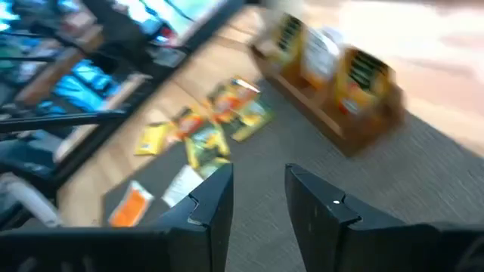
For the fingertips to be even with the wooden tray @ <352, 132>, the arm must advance 5.8in.
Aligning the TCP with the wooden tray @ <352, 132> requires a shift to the right.
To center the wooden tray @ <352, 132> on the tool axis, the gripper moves 4.2in to the right and 1.3in down.
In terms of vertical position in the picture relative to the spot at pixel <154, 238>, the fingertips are further up.
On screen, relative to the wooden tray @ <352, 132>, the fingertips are lower.
